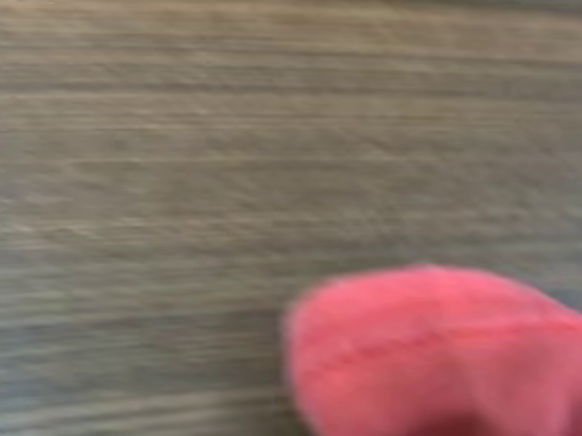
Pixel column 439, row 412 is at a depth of 109 millimeters.
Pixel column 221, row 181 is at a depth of 140 millimeters.
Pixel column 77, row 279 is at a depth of 123 millimeters.
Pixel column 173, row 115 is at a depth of 146 millimeters.
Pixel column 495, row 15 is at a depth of 183 millimeters.
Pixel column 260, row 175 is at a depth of 143 millimeters.
